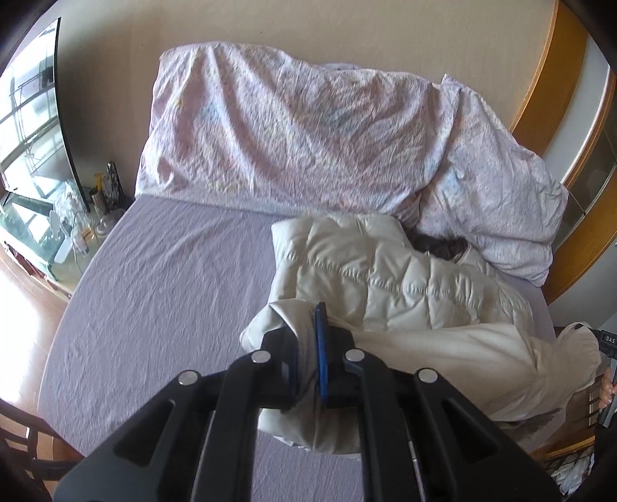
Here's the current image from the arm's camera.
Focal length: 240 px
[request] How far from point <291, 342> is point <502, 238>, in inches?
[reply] 25.1in
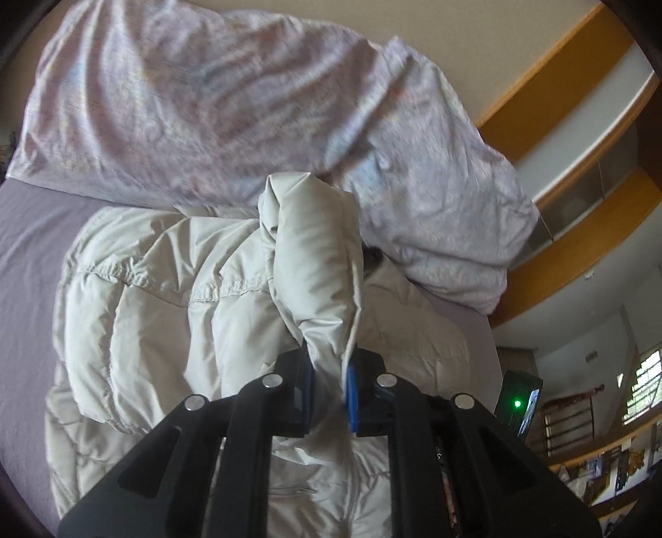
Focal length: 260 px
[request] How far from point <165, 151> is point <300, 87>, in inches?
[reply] 7.5in
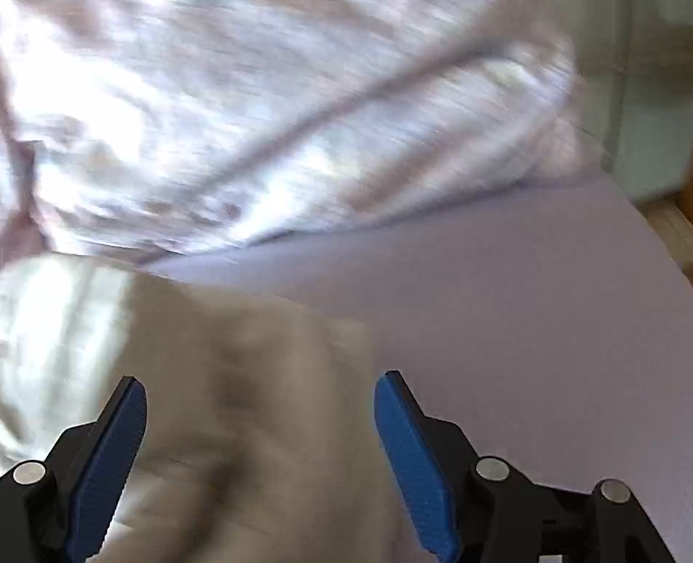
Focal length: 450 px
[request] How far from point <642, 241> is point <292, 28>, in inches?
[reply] 14.3in
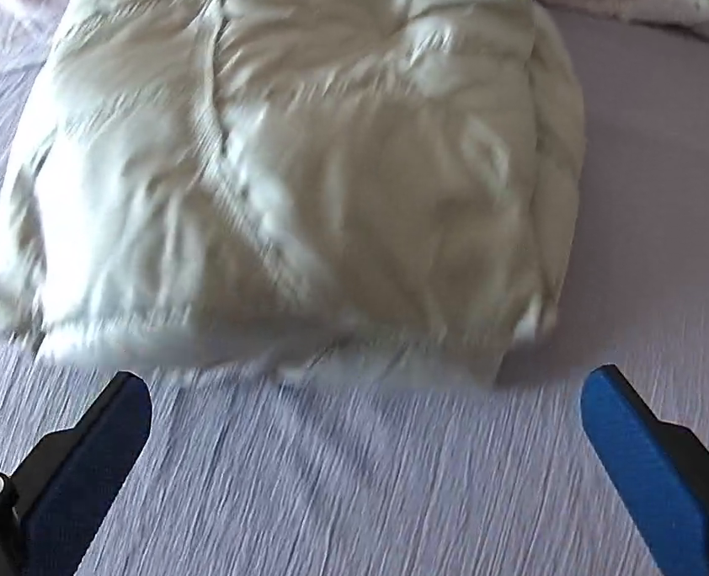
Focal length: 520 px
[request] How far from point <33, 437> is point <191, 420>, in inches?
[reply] 4.2in
